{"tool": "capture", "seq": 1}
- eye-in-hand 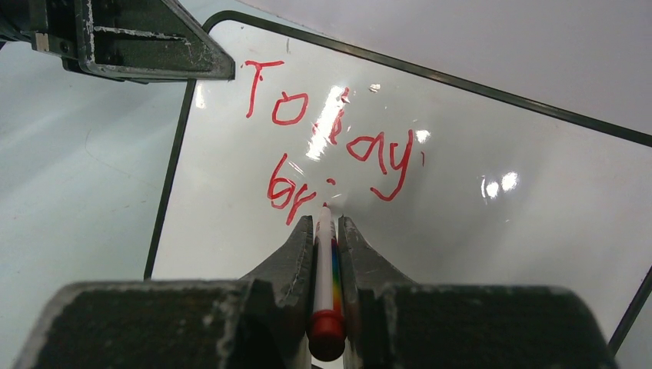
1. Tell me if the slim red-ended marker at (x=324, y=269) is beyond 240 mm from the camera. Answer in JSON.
{"value": false}
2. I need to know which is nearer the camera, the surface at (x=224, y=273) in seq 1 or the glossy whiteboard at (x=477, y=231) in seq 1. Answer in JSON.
{"value": "glossy whiteboard at (x=477, y=231) in seq 1"}
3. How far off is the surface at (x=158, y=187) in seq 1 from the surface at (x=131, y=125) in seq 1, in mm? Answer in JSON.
{"value_mm": 104}
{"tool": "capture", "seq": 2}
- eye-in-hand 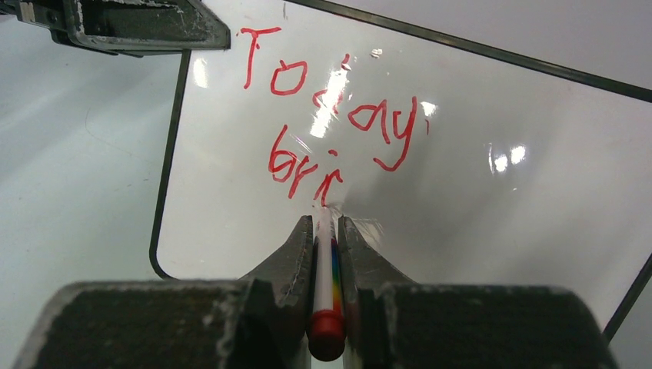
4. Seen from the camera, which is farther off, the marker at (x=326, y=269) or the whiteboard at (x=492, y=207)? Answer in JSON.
{"value": "whiteboard"}
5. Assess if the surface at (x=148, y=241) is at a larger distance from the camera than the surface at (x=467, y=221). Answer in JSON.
{"value": true}
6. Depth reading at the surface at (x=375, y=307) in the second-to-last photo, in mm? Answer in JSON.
{"value_mm": 41}
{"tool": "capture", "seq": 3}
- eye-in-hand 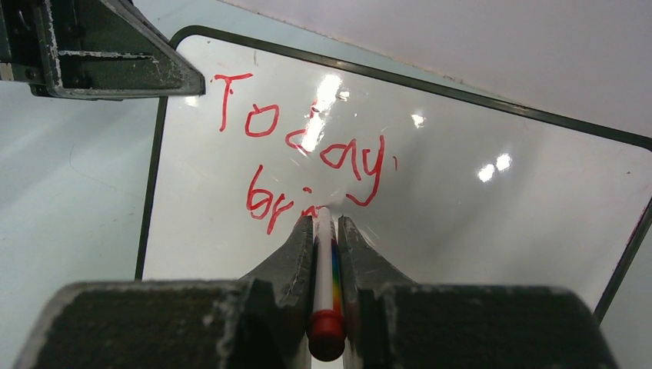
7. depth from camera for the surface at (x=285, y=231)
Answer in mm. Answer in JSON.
{"value_mm": 214}
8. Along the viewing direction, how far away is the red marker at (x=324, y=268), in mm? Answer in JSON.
{"value_mm": 98}
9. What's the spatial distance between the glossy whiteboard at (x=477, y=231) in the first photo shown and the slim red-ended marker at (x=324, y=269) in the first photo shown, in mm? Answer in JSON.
{"value_mm": 131}
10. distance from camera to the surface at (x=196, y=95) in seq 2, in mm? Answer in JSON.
{"value_mm": 209}
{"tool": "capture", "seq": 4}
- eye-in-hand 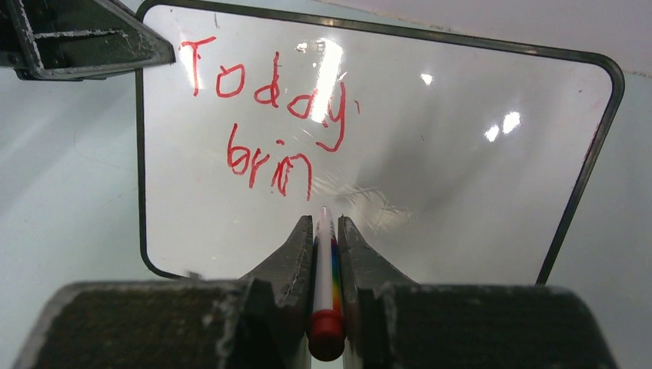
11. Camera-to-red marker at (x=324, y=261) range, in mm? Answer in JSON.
{"value_mm": 102}
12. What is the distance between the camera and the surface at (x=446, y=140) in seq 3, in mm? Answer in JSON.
{"value_mm": 191}
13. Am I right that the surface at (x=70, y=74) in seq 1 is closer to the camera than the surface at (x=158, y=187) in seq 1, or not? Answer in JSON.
{"value": false}
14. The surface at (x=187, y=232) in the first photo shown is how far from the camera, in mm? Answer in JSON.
{"value_mm": 226}
